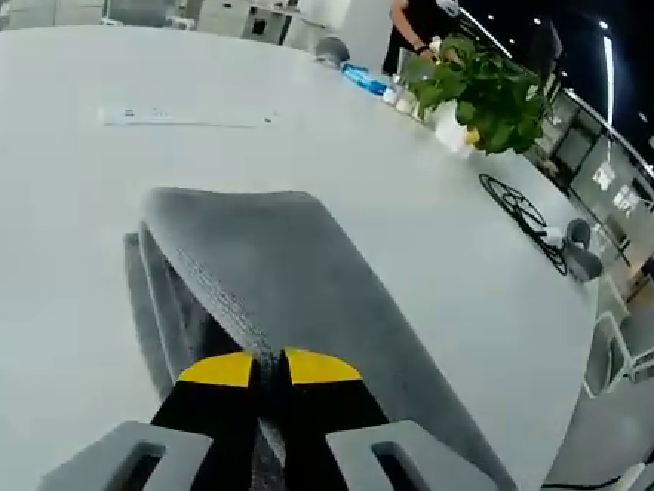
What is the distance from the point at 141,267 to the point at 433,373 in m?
0.239

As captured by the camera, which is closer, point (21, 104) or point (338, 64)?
point (21, 104)

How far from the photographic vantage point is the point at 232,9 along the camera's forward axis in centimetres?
194.2

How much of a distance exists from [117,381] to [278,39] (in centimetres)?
468.7

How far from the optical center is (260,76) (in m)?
0.575

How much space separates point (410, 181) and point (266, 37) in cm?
447.2

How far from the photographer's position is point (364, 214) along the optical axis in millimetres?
359

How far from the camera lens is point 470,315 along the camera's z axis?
31.1 centimetres

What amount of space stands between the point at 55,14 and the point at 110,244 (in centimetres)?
259.6

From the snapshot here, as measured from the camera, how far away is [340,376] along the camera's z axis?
3.56 inches

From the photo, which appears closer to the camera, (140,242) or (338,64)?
(140,242)

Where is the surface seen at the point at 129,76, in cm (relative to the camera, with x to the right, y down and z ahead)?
(-31.5, -27.0, 38.0)

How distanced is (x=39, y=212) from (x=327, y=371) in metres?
0.251

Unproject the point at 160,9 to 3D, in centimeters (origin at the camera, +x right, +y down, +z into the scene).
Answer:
(-114.7, -168.2, 154.2)

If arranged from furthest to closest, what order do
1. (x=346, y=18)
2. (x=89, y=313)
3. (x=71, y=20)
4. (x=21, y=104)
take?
(x=346, y=18), (x=71, y=20), (x=21, y=104), (x=89, y=313)

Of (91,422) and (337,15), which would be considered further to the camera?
(337,15)

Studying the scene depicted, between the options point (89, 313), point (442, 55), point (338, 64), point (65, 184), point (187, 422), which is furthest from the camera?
point (338, 64)

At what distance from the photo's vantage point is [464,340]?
0.921 ft

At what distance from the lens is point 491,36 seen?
421.3 cm

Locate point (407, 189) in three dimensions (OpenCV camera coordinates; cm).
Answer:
(12.2, -8.2, 45.9)

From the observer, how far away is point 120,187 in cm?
23.3

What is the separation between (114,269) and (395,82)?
0.840 meters

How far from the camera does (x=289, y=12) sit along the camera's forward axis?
227.7 centimetres
